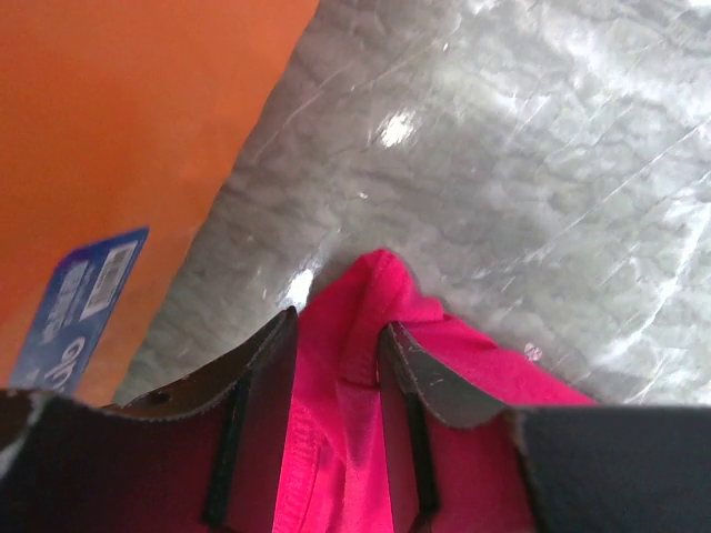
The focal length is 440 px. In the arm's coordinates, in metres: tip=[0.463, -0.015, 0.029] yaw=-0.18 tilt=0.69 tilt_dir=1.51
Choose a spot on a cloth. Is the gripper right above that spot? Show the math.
Cloth: at (334, 472)
Going straight down, the gripper lands at: (339, 314)
Offset right in the image ≈ -0.002 m
Offset up in the image ≈ -0.065 m
Image right, in the arm's axes = (cos(yaw), sin(yaw)) = (cos(-0.18), sin(-0.18)) = (0.984, -0.179)
Image up, in the arm's axes = (-sin(yaw), cos(yaw)) = (0.179, 0.984)
Move = offset right × image right + offset up × image up = -0.002 × (0.984, -0.179) + (-0.065) × (0.179, 0.984) = (-0.014, -0.064) m
Target = tip + move = (0.463, -0.015) + (-0.014, -0.064) = (0.449, -0.079) m
Distance to move = √((-0.014)² + (-0.064)²) = 0.066 m
Lined up (within 0.02 m)? 0.066 ≥ 0.02, so no
